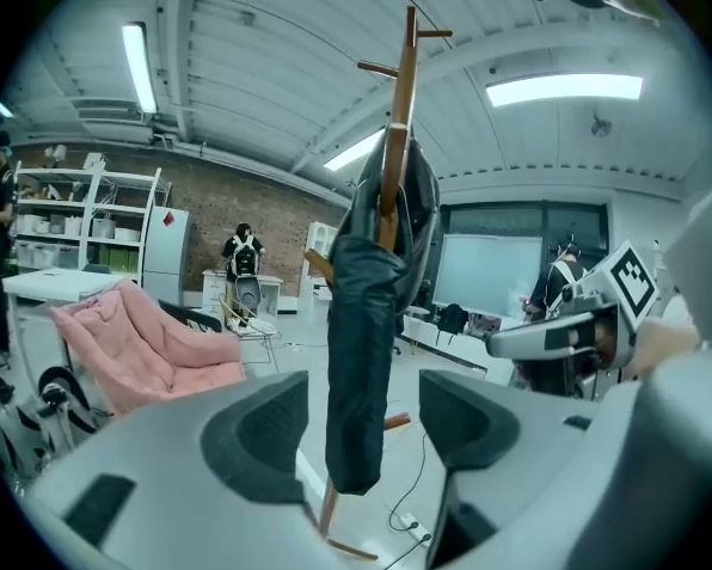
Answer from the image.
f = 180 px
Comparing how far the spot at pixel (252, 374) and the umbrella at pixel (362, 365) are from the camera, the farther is the spot at pixel (252, 374).
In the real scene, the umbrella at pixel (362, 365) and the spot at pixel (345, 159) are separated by 8 feet, point to point.
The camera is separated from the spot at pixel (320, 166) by 9 feet.
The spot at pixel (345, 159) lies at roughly 7 feet from the camera.
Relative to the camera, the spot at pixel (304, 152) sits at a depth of 8 feet.
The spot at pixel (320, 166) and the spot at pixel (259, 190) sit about 4 feet from each other.
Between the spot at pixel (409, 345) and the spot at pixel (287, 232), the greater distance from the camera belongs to the spot at pixel (287, 232).
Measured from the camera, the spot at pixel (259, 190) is 9 feet away.
